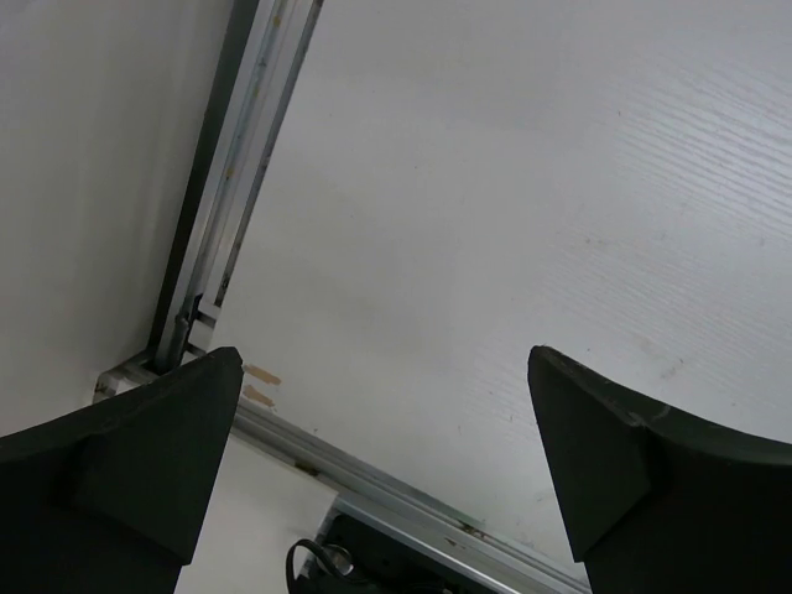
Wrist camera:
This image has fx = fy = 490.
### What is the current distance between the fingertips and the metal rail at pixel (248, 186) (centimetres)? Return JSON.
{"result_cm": 23.1}

